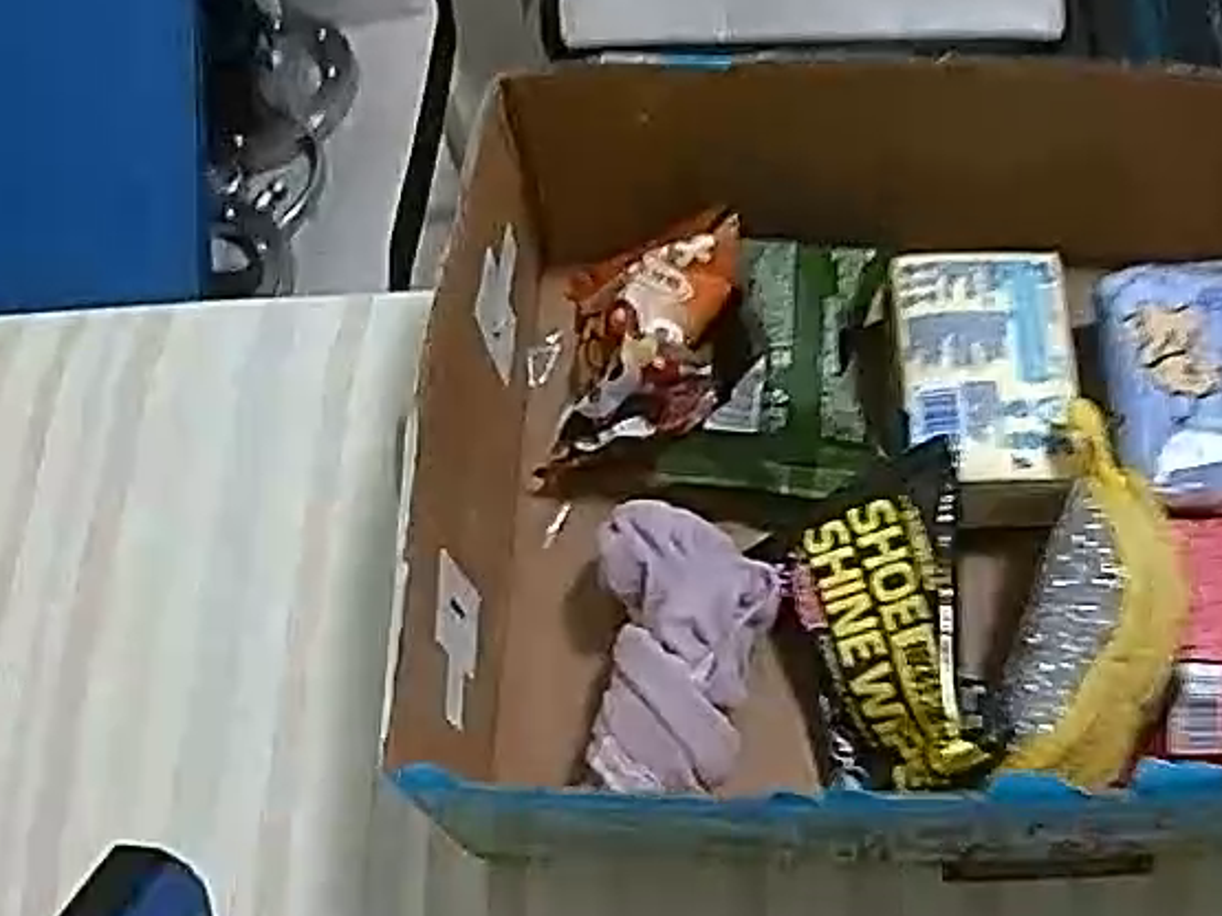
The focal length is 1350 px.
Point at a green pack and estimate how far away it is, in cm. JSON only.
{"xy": [787, 437], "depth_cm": 41.3}
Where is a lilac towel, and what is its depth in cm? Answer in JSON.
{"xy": [701, 606], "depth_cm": 38.6}
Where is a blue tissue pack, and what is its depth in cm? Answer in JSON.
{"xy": [1214, 428], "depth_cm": 41.7}
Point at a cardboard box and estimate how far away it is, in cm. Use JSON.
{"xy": [980, 148], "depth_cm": 43.7}
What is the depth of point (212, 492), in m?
0.46
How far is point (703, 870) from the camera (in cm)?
39.1
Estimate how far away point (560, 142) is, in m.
0.44
